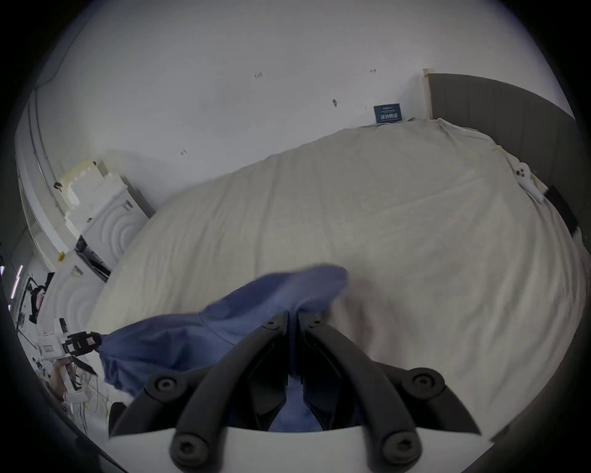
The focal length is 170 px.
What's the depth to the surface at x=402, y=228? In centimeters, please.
27.8 centimeters
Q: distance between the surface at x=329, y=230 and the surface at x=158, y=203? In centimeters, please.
152.0 centimeters
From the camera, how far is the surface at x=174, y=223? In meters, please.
0.666 meters
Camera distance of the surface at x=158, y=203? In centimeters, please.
117.7 centimeters
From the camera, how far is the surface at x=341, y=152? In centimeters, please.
59.7 centimeters
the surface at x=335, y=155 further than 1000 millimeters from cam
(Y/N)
N
